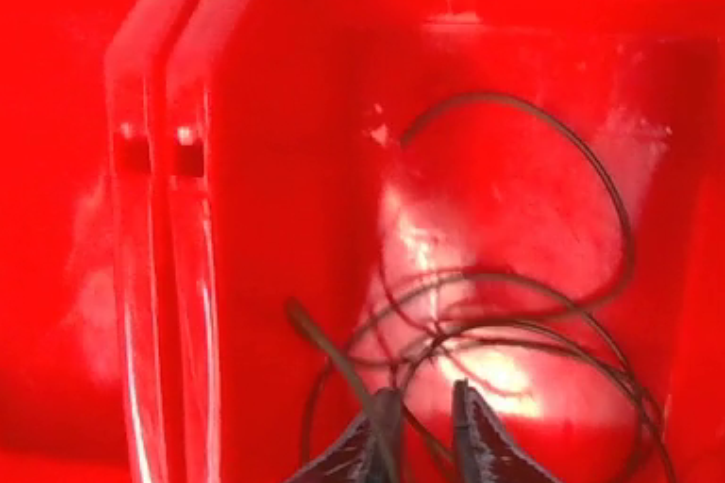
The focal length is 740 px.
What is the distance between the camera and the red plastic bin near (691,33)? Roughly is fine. 0.17 metres.
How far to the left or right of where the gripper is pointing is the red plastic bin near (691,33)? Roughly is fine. 0.06 metres right.
